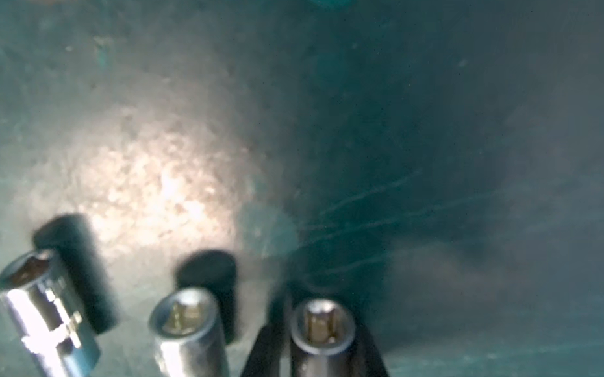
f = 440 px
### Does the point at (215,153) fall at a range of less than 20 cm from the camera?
Yes

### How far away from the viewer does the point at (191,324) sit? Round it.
Looks like 9 cm.

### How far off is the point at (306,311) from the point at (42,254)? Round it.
Close to 5 cm.

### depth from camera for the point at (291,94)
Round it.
Around 7 cm.

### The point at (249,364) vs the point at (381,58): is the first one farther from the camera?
Yes

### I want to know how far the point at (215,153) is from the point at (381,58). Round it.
Best guess: 3 cm.

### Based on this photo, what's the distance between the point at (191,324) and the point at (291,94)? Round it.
roughly 5 cm

